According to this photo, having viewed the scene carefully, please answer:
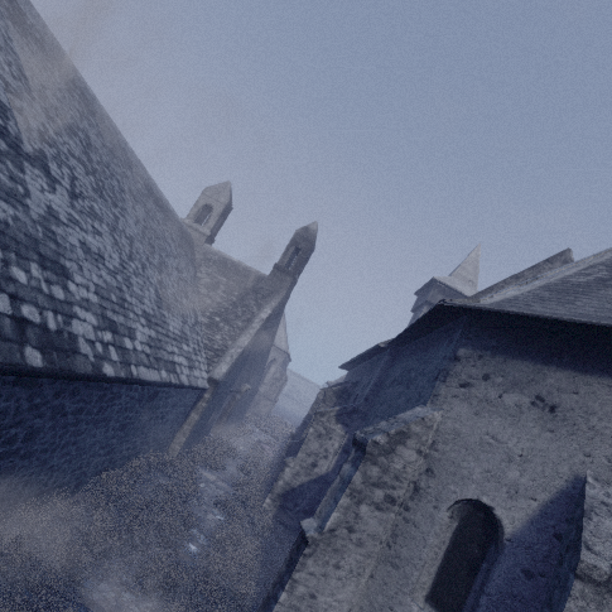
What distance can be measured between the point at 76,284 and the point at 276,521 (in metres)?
10.1

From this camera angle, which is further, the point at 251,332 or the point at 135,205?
the point at 251,332

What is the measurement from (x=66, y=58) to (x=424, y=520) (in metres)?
14.0

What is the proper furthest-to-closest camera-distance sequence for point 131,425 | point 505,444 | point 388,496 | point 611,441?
point 131,425 → point 388,496 → point 505,444 → point 611,441

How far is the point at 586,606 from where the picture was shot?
175 inches

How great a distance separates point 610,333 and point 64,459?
31.8ft

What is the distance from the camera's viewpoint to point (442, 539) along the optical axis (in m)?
6.73

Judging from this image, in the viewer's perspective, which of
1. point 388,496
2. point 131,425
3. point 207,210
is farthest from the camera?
point 207,210

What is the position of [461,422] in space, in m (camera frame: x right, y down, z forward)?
(2.87, 2.16, 7.46)

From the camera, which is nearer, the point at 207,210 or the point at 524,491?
the point at 524,491

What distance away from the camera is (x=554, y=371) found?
22.3 ft

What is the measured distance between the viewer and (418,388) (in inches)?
371

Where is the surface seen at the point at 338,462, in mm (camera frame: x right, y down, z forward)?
(1092, 5271, 13462)

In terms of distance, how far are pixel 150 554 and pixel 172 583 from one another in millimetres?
637

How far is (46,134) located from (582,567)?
11069mm

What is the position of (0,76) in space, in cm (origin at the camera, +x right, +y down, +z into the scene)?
(-533, -400, 709)

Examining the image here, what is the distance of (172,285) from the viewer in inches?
558

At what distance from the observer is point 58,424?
6666 mm

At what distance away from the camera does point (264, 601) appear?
7.01 metres

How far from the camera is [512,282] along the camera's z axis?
15.0m

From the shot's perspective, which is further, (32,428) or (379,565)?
(379,565)

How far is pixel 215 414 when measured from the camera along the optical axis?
18486mm

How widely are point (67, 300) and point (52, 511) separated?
12.2 ft
